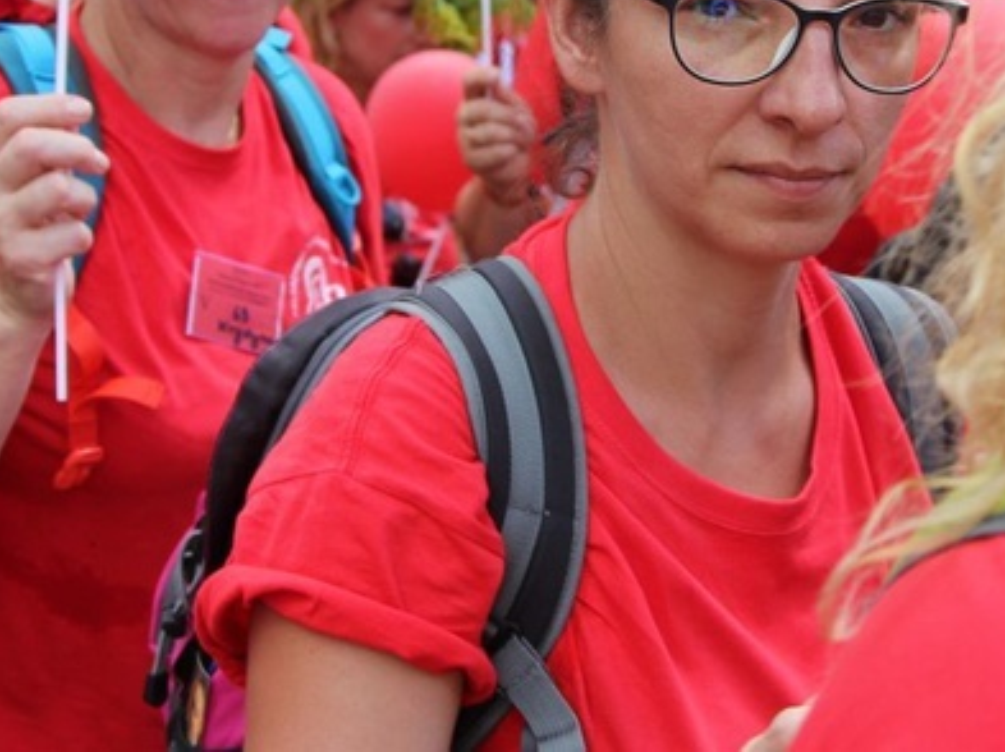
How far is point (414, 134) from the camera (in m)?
4.602
